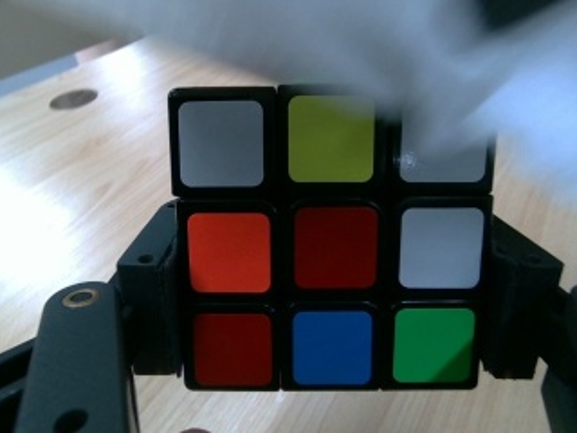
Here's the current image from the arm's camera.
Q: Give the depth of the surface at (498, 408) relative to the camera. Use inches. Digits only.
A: 6.2
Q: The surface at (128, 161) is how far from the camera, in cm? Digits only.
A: 30.7
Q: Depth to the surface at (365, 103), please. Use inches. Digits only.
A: 2.9
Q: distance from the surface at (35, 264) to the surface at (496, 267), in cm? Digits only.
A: 24.4
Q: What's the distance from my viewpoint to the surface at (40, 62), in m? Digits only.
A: 1.437
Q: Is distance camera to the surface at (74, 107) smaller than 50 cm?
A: yes
